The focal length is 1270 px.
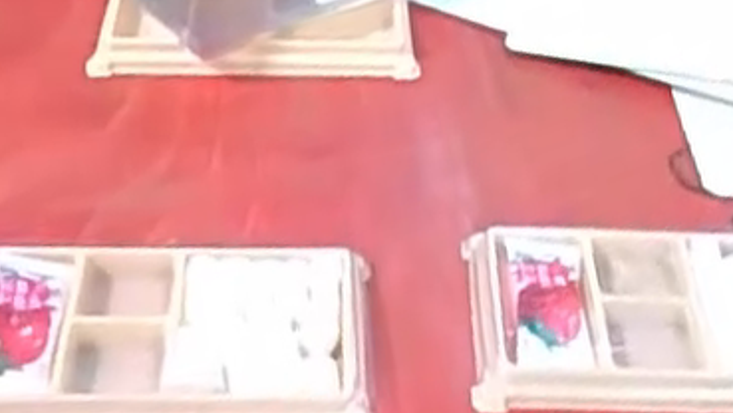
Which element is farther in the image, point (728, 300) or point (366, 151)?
point (366, 151)

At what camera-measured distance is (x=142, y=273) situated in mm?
444

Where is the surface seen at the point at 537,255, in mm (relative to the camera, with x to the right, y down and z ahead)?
(59, 17, 439)

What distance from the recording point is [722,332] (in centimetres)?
42.0

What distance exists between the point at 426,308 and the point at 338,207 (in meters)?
0.063

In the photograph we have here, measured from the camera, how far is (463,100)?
0.530 m

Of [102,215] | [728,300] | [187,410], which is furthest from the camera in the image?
[102,215]

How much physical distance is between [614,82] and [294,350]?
0.205 meters

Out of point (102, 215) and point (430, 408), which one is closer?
point (430, 408)

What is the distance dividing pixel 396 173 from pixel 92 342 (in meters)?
0.141

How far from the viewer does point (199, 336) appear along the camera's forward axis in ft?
1.348

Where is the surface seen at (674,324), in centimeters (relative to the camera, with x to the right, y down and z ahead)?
(10.3, 4.0, 42.8)

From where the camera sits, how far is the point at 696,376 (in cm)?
40.1

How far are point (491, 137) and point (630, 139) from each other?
0.056 metres

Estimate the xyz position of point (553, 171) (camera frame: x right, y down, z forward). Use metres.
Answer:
(0.074, -0.014, 0.502)

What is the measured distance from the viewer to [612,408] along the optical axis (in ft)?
1.317

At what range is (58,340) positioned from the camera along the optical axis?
1.350ft

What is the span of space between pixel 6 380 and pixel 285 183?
0.456 feet

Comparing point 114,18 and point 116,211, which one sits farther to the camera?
point 114,18

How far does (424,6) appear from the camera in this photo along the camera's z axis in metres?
0.592

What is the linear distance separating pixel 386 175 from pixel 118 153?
10.6cm

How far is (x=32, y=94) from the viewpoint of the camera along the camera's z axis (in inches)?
20.96

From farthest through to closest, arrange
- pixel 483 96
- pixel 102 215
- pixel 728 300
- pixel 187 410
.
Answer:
pixel 483 96
pixel 102 215
pixel 728 300
pixel 187 410
